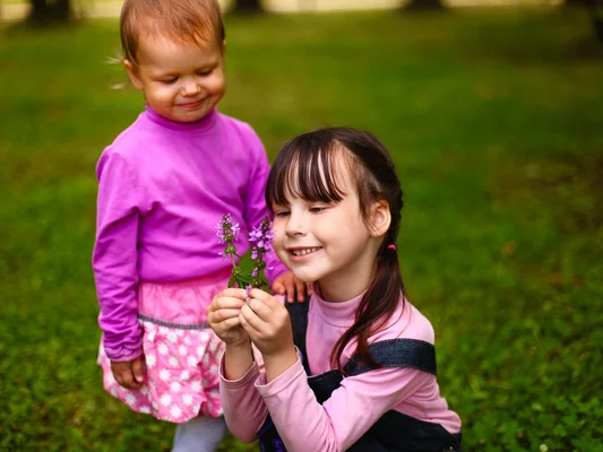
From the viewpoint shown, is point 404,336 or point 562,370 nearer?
point 404,336

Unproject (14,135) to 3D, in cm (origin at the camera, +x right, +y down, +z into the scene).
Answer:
(-295, -94, 786)

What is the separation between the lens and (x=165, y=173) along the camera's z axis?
2.44 m

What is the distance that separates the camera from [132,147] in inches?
95.5

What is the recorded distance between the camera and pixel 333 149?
225 centimetres

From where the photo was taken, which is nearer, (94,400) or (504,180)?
(94,400)

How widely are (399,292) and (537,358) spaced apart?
1659mm

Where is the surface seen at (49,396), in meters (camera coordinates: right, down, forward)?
(-1.18, 0.80, 3.59)

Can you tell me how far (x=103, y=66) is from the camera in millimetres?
11626

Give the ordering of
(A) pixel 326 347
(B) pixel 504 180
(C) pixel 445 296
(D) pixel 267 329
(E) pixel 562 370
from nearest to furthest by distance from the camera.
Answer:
(D) pixel 267 329 < (A) pixel 326 347 < (E) pixel 562 370 < (C) pixel 445 296 < (B) pixel 504 180

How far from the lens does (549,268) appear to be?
15.5 ft

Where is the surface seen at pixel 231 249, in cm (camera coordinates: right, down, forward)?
(-19, 6, 207)

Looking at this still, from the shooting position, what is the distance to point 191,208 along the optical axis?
250cm

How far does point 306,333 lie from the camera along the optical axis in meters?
2.52

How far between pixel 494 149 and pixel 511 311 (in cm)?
308

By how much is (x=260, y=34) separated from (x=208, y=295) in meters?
14.1

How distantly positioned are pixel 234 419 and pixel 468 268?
2853mm

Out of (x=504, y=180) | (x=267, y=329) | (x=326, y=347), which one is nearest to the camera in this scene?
(x=267, y=329)

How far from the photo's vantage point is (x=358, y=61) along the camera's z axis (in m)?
12.0

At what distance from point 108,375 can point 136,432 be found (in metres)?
0.67

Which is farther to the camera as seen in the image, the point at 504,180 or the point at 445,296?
the point at 504,180

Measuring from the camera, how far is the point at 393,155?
23.5 feet

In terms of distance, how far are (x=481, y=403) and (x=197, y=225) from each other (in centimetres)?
167
